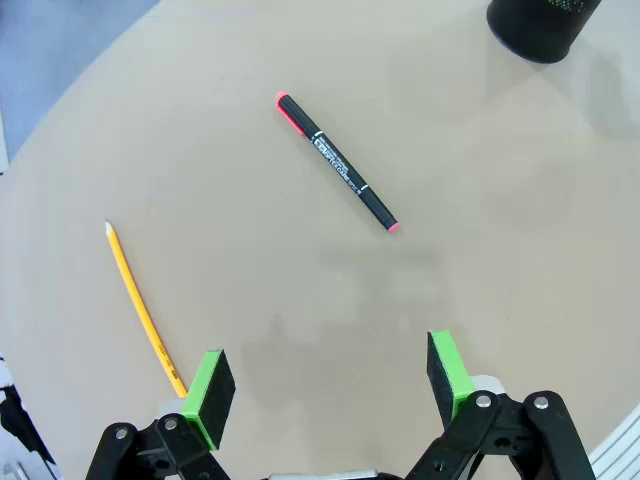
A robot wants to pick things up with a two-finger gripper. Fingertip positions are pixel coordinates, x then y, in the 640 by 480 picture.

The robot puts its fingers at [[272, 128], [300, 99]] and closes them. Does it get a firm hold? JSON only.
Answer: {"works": false, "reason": "off_balance"}

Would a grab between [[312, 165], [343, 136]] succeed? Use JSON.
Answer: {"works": true}

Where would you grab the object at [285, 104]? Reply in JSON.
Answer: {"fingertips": [[317, 173], [352, 145]]}

